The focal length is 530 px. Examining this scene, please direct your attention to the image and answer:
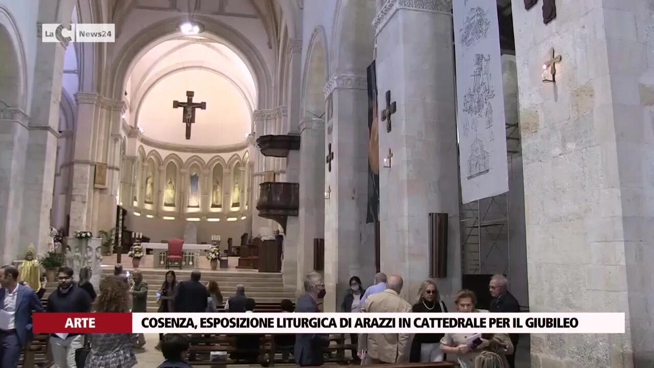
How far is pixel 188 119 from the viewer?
1046 inches

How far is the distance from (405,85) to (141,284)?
4852mm

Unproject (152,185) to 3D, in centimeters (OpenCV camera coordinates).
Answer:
(-993, 7, 2998)

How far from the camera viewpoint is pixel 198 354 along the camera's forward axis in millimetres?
7801

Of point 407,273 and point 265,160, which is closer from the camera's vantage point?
point 407,273

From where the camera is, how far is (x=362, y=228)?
10.3m

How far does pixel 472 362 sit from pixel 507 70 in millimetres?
8421

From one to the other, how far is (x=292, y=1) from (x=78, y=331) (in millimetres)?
14316

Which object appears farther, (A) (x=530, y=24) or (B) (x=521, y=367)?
(B) (x=521, y=367)

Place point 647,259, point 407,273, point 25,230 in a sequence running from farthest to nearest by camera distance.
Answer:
1. point 25,230
2. point 407,273
3. point 647,259

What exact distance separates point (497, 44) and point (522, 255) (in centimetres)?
497

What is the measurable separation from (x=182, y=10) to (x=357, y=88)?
14.6 meters

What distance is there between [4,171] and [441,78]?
391 inches

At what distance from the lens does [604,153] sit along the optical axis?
3695 mm

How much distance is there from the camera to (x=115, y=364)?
363 centimetres

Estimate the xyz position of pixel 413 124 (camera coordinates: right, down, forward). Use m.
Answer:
(1.15, -0.79, 7.03)

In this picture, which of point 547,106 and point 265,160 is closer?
point 547,106

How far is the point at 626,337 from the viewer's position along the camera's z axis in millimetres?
3453

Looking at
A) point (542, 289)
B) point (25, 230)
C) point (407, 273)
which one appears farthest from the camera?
point (25, 230)

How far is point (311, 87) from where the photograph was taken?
14.1 meters

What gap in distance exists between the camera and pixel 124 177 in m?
26.8

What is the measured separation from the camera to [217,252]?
1739cm

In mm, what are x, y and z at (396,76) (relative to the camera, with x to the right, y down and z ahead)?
(960, -1474, 7273)
